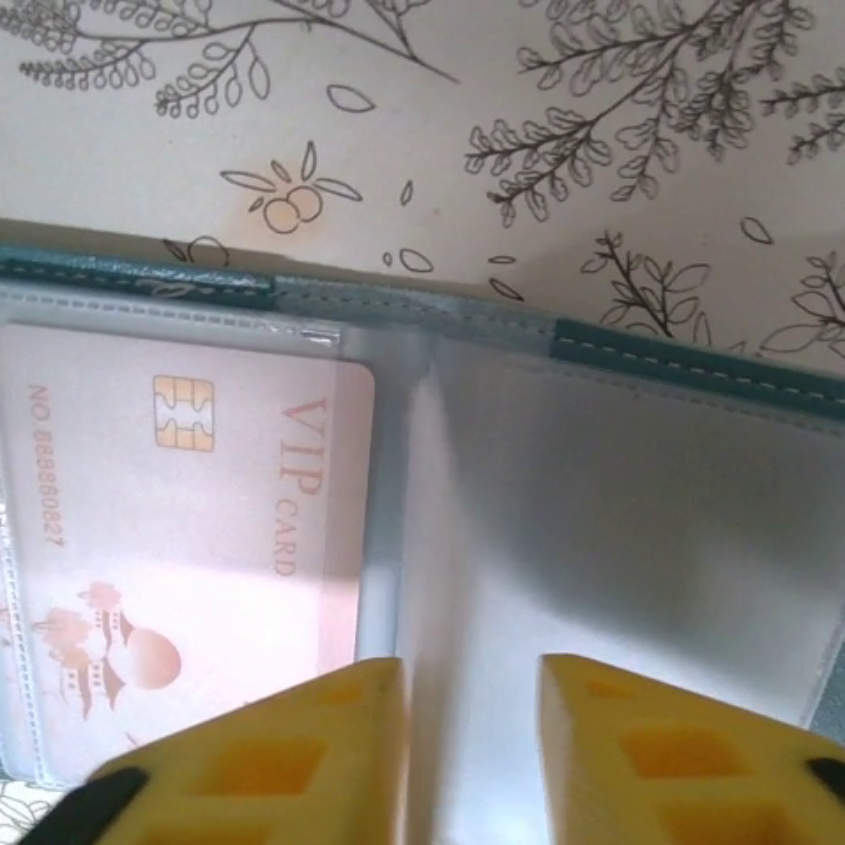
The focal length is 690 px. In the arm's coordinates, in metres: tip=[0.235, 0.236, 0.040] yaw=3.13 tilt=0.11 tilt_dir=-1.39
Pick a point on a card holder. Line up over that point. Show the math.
Card holder: pixel (690, 561)
Where the gripper would land: (473, 608)
Error right in the image ≈ 0.034 m
Error up in the image ≈ 0.007 m
Image right, in the arm's axes = (cos(yaw), sin(yaw)) = (cos(3.13), sin(3.13)) = (-1.000, 0.012)
Image up, in the arm's axes = (-sin(yaw), cos(yaw)) = (-0.012, -1.000)
Move = error right · image right + error up · image up = 0.034 · (-1.000, 0.012) + 0.007 · (-0.012, -1.000) = (-0.034, -0.007) m
New position = tip + move = (0.235, 0.236) + (-0.034, -0.007) = (0.201, 0.229) m
Length of the move = √((-0.034)² + (-0.007)²) = 0.035 m
Lined up already (within 0.02 m)? 0.035 ≥ 0.02, so no
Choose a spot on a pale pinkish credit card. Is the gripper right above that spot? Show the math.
Pale pinkish credit card: pixel (182, 478)
Where the gripper would land: (473, 608)
Error right in the image ≈ -0.044 m
Error up in the image ≈ 0.022 m
Image right, in the arm's axes = (cos(yaw), sin(yaw)) = (cos(3.13), sin(3.13)) = (-1.000, 0.012)
Image up, in the arm's axes = (-sin(yaw), cos(yaw)) = (-0.012, -1.000)
Move = error right · image right + error up · image up = -0.044 · (-1.000, 0.012) + 0.022 · (-0.012, -1.000) = (0.044, -0.023) m
New position = tip + move = (0.235, 0.236) + (0.044, -0.023) = (0.279, 0.213) m
Length of the move = √(0.044² + (-0.023)²) = 0.050 m
Lined up (within 0.02 m)? 0.050 ≥ 0.02, so no
